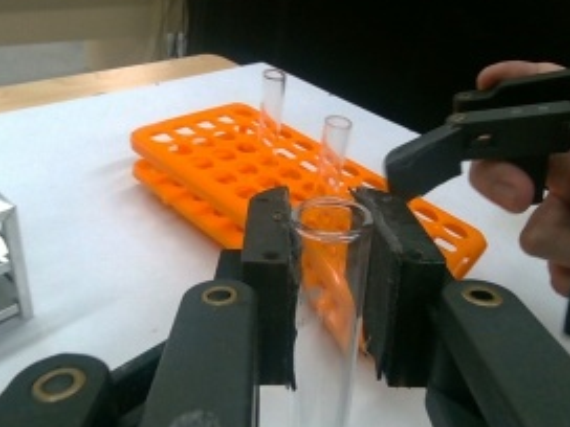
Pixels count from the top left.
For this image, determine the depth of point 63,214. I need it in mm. It's 319 mm away.
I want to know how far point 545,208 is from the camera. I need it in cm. 22.3 cm or so.
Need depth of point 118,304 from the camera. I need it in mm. I'd estimate 264 mm.
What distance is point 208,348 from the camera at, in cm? 6.1 cm or so.
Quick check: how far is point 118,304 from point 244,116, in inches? Approximately 8.3 in.
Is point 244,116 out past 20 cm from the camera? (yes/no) yes
